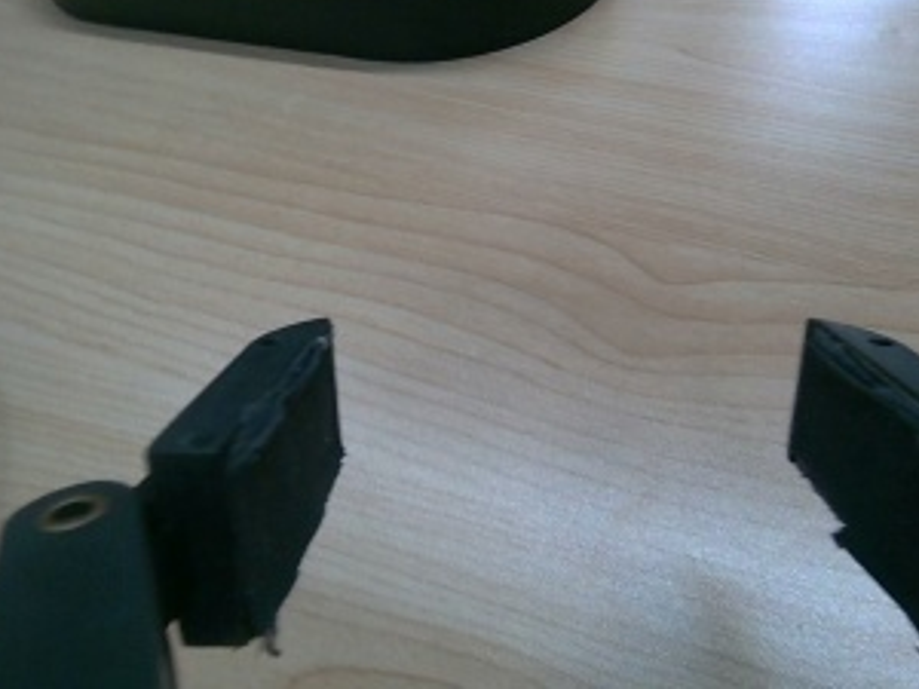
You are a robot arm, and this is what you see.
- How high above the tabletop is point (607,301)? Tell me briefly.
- Relative to the tabletop, the height of point (607,301) is 0.0 cm.
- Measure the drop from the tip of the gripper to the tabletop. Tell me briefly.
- To bring its tips level with the tabletop, the hand must descend 4.8 cm.
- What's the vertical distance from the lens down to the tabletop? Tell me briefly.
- The camera is 14.3 cm above the tabletop.
